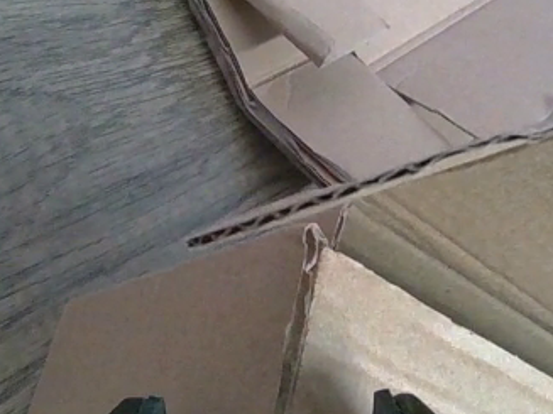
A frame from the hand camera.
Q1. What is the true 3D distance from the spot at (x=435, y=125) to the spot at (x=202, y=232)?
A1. Around 9.8 centimeters, point to point.

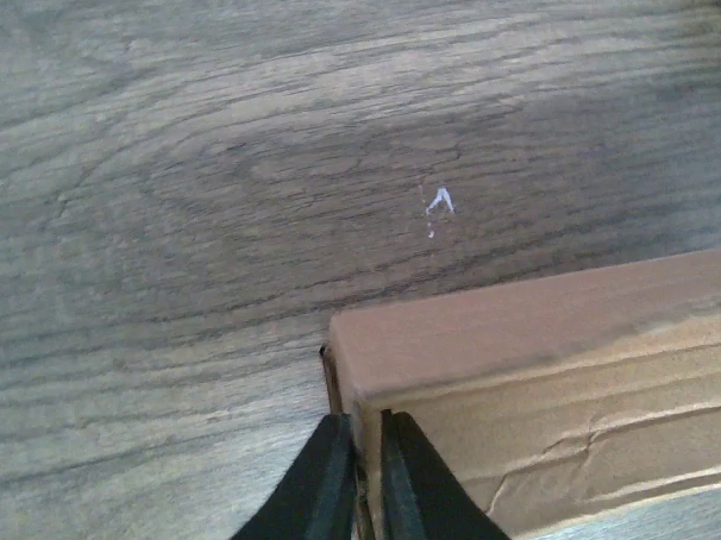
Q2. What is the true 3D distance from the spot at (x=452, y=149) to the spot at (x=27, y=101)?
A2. Around 18.2 centimeters, point to point.

